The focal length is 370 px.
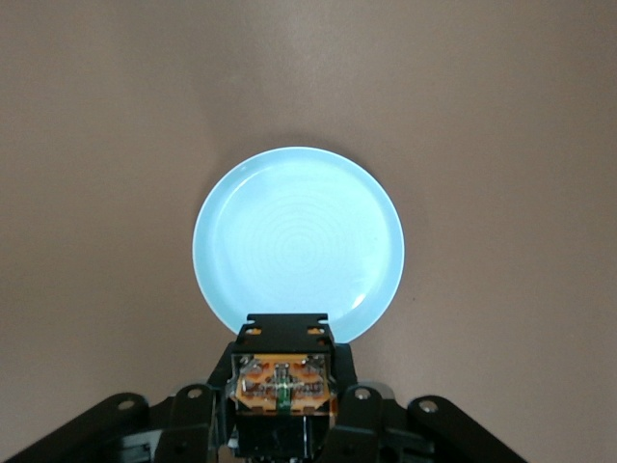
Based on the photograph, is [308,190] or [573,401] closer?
[308,190]

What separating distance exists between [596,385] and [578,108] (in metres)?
0.272

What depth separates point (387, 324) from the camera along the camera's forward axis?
362mm

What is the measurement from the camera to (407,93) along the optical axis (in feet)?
1.066

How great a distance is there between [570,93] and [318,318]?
12.67 inches

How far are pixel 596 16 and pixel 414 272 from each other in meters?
0.265

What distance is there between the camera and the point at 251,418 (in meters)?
0.126

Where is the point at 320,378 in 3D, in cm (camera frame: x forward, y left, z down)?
(12.8, -0.3, 4.9)

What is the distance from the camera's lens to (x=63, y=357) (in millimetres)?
367

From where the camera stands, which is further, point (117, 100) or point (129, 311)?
point (129, 311)

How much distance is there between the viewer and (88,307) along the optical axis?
0.358m

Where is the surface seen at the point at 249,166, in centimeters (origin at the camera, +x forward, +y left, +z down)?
(32.2, 5.4, -6.0)

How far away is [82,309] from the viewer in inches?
14.13

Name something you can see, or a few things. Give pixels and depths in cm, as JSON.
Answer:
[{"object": "switch", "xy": [282, 381], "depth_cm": 12.8}, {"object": "blue plate", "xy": [300, 231], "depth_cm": 34.2}]

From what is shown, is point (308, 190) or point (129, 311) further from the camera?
point (129, 311)

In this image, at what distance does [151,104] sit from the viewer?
0.326 m

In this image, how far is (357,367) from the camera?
370 millimetres

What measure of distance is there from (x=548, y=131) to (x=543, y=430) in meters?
0.300
